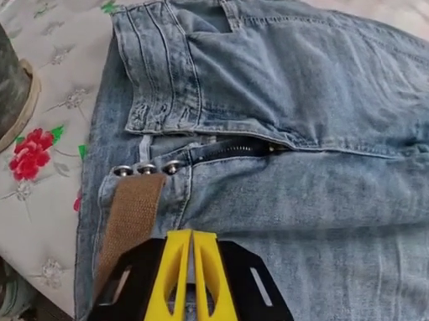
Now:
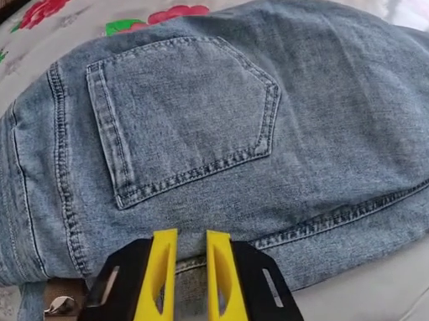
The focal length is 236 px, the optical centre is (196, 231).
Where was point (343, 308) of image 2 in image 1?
out of view
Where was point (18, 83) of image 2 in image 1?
hidden
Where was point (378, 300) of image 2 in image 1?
out of view
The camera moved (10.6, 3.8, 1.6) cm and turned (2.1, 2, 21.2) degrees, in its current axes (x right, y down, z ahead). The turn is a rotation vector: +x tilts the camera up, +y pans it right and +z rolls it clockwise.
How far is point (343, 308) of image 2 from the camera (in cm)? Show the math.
Same point in image 1: out of view, so can't triangulate
Depth: about 21.0 cm
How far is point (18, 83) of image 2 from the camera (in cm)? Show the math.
Same point in image 1: hidden, so can't triangulate
Depth: about 32.1 cm
